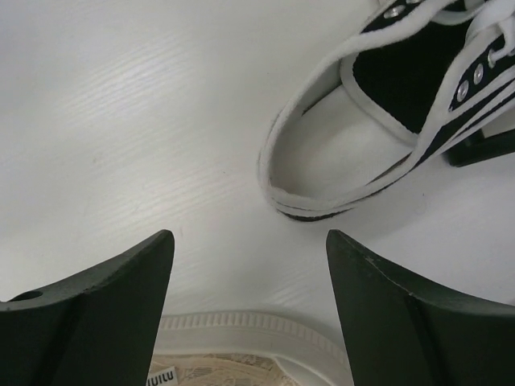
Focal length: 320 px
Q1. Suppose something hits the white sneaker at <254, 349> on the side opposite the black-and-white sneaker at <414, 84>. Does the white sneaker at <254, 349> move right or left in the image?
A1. right

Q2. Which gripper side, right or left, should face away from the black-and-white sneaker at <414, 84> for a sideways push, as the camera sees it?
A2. left

